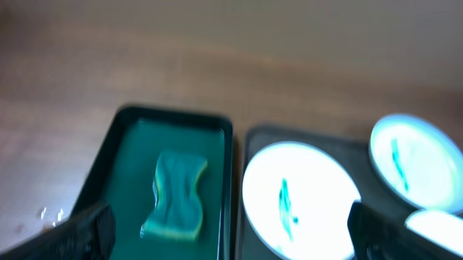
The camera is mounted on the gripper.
Q1. My fingers need to get to the green sponge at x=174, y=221. Left or right, up or down, forward or back, by how much each? (in m)
A1. left by 0.069 m, down by 0.154 m, forward by 0.137 m

